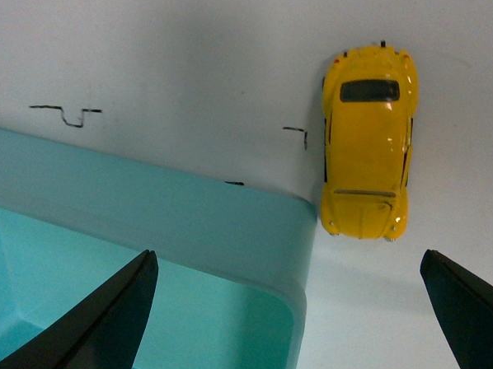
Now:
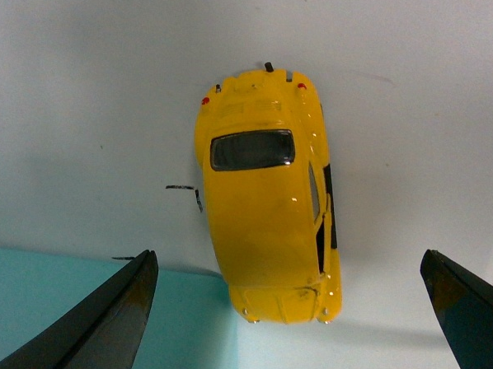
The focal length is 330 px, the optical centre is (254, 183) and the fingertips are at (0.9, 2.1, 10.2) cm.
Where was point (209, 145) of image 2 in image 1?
[340, 87]
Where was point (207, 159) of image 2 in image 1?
[337, 95]
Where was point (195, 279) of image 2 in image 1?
[291, 199]
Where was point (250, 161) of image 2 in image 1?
[368, 97]
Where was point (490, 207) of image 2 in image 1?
out of view
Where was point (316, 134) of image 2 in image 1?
[410, 92]
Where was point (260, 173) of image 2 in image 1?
[373, 105]
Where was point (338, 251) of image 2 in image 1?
[406, 191]
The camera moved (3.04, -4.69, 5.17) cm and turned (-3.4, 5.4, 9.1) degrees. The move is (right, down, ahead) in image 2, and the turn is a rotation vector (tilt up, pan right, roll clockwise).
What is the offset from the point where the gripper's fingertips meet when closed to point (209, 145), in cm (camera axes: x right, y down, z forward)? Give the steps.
Match in image 1: (340, 87)
Lens distortion: small
With the camera's turn undone = (340, 87) rotated by (3.4, -5.4, -9.1) degrees = (291, 57)
Parallax in y = 57 - 145 = -88 px
Pixels from centre = 57 - 183 = -126 px
Depth = (focal length × move down - pixels from centre × move ahead) / parallax = (330 × (-4.69) - (-126) × 5.17) / (-88) = (-1547.7 - (-651.42)) / (-88) = -896.28 / (-88) = 10.2 cm
Right of the camera = (x - centre x) × depth / focal length = (209 - 254) × 10.2 / 330 = -1.4 cm
Down from the camera = (y - centre y) × depth / focal length = (145 - 183) × 10.2 / 330 = -1.2 cm
Offset = (right, down, depth) - fingertips = (-1.4, -1.2, 10.2) - (0.9, 2.1, 10.2) = (-2.3, -3.3, 0.0) cm
Between the fingers? no
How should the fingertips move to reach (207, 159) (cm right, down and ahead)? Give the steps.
Match in image 1: (337, 95)
Lens distortion: small
With the camera's turn undone = (337, 95) rotated by (3.4, -5.4, -9.1) degrees = (290, 66)
Parallax in y = 66 - 159 = -93 px
Pixels from centre = 66 - 183 = -117 px
Depth = (focal length × move down - pixels from centre × move ahead) / parallax = (330 × (-4.69) - (-117) × 5.17) / (-93) = (-1547.7 - (-604.89)) / (-93) = -942.81 / (-93) = 10.1 cm
Right of the camera = (x - centre x) × depth / focal length = (207 - 254) × 10.1 / 330 = -1.4 cm
Down from the camera = (y - centre y) × depth / focal length = (159 - 183) × 10.1 / 330 = -0.7 cm
Offset = (right, down, depth) - fingertips = (-1.4, -0.7, 10.1) - (0.9, 2.1, 10.2) = (-2.3, -2.8, -0.1) cm
Between the fingers? no
